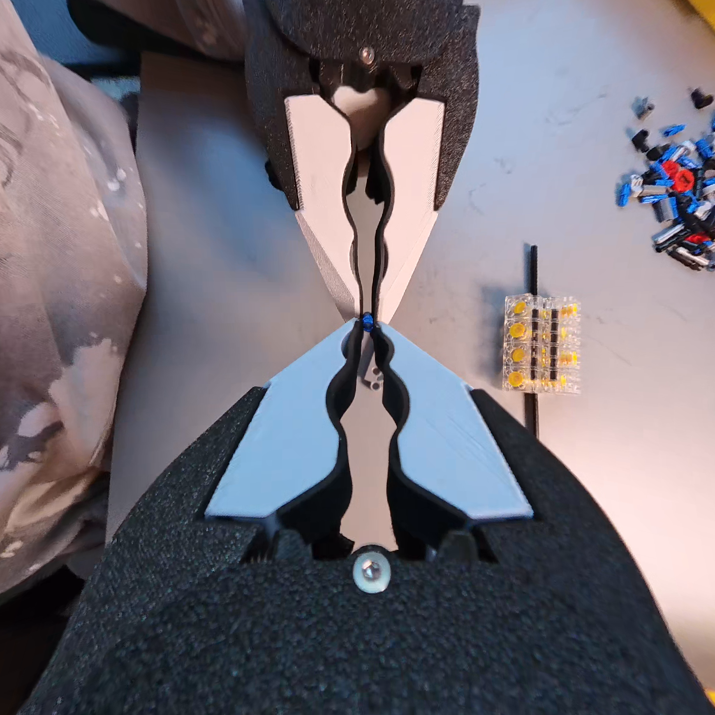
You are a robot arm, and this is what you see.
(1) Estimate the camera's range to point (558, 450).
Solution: 22.4 centimeters
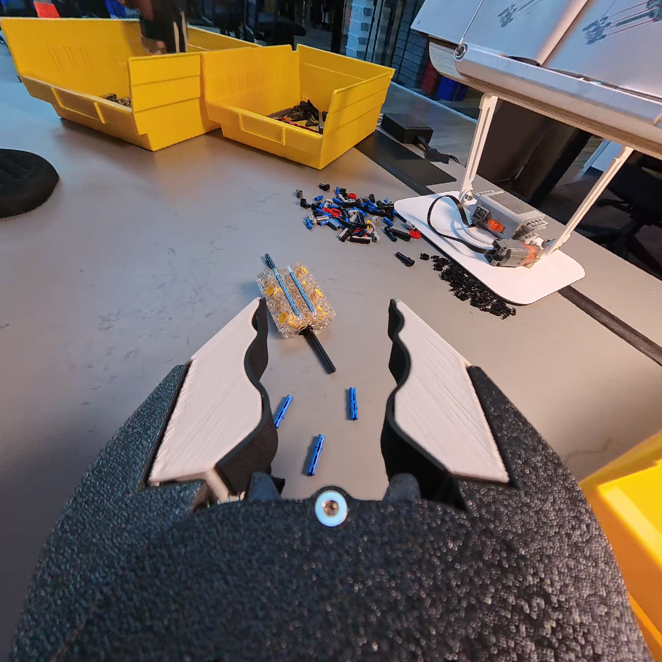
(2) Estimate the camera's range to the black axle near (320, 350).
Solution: 22.1 centimeters
